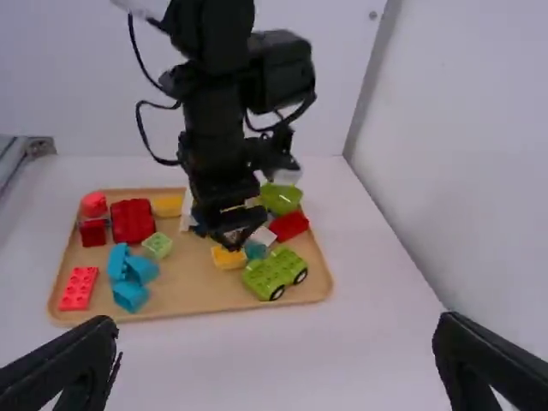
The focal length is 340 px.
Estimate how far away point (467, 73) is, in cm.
49.2
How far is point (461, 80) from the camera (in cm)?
50.4
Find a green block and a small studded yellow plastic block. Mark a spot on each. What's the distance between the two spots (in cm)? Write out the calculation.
Green block: at (280, 199), depth ≈ 58.9 cm
Small studded yellow plastic block: at (225, 260), depth ≈ 49.3 cm
Difference in the image plane ≈ 12.4 cm
Depth difference = 58.9 - 49.3 = 9.6 cm
Distance = sqrt(difference in the image plane^2 + depth difference^2) = sqrt(12.4^2 + 9.6^2) = 15.7 cm
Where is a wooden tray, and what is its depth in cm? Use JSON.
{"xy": [189, 286], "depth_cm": 47.3}
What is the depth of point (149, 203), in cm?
56.3
